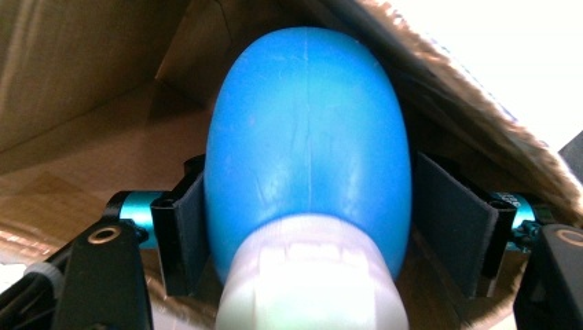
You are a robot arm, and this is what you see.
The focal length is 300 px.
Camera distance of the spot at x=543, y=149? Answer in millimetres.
Approx. 67 millimetres
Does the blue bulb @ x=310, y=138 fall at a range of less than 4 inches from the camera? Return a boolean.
True
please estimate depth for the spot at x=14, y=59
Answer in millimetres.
Approx. 77 millimetres
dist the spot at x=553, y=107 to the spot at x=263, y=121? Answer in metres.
Approx. 0.268 metres
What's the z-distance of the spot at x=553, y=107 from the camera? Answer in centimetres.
Approx. 23.2 centimetres
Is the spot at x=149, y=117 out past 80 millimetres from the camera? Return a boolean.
True
